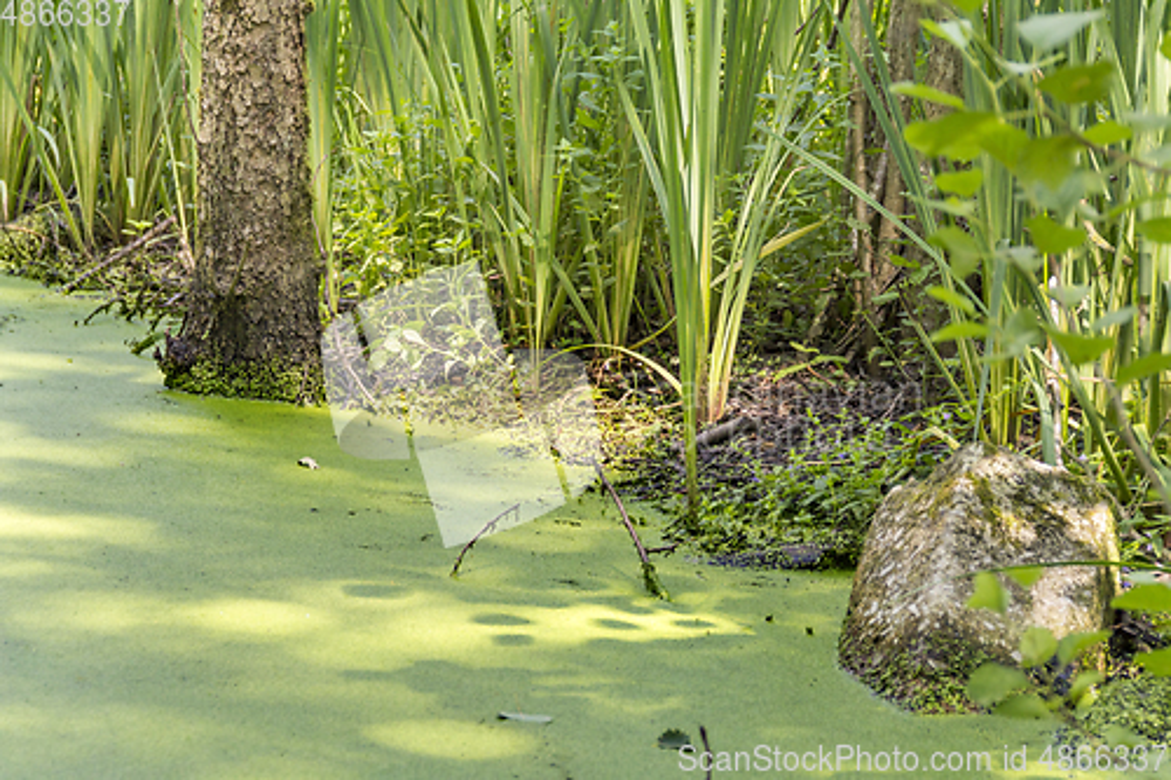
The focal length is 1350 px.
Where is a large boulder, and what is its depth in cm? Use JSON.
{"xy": [961, 544], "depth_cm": 220.7}
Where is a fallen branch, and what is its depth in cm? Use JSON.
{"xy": [638, 542], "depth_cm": 243.3}
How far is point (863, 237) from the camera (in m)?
3.432
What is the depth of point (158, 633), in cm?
204.6
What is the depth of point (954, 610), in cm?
211.8
